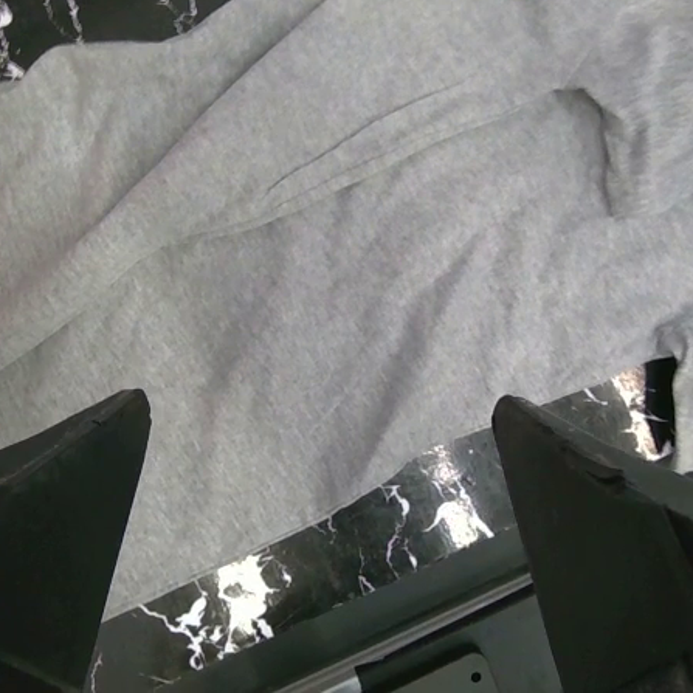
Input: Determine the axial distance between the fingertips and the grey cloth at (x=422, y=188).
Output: 20.1 centimeters
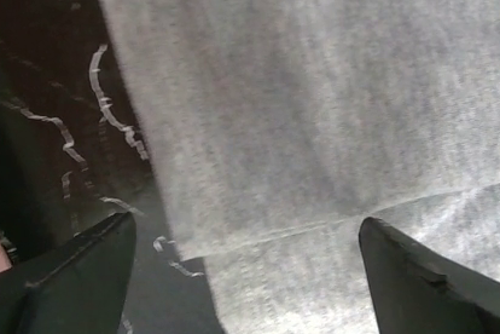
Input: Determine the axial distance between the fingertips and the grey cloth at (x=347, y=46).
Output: 3.6 centimeters
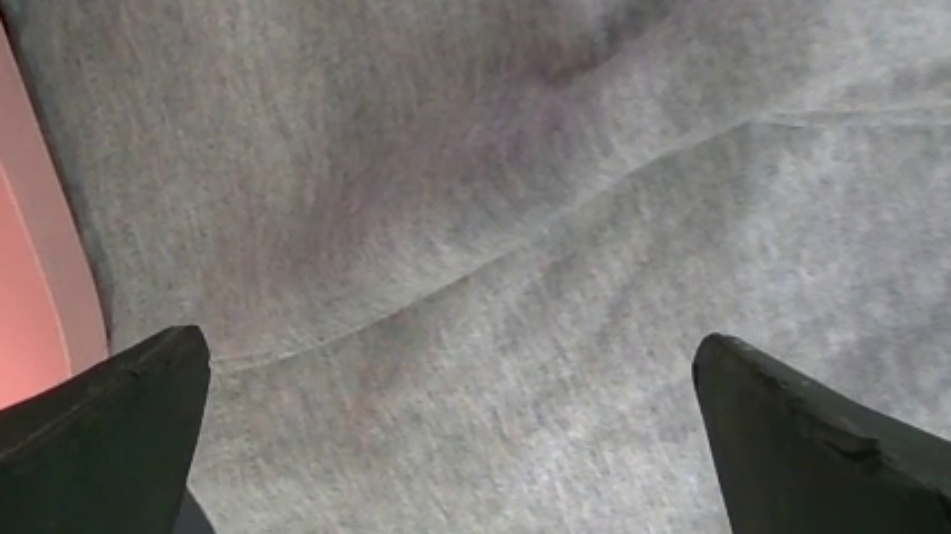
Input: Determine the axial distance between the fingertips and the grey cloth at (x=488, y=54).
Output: 6.5 centimeters
